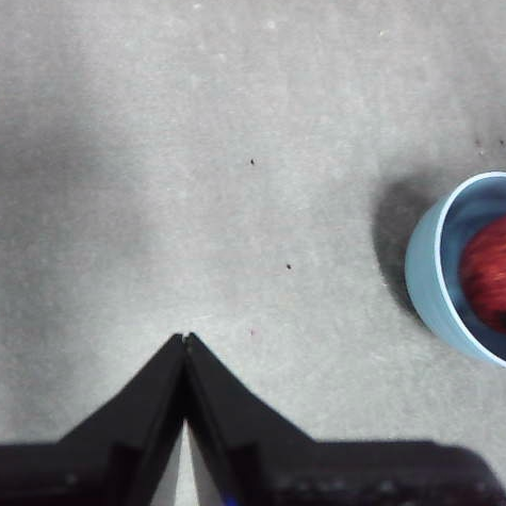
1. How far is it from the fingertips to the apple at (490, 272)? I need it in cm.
25.9
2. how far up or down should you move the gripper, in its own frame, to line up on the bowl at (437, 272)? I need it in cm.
down: 3.4
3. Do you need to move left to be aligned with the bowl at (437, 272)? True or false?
False
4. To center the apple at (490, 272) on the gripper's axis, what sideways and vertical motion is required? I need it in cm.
right: 18.8 / down: 4.6
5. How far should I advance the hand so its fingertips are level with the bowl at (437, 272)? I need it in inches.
5.6
